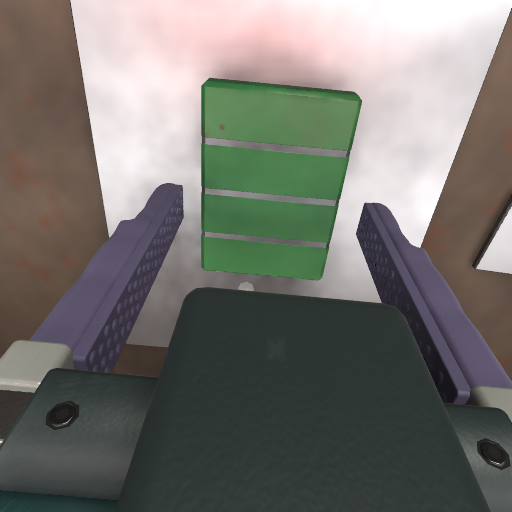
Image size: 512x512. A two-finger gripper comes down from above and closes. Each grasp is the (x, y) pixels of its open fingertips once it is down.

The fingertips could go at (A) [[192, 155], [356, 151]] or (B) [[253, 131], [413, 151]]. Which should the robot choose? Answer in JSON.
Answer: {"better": "A", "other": "finger_hits_object"}

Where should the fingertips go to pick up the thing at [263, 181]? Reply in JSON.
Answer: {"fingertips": [[189, 172], [351, 187]]}

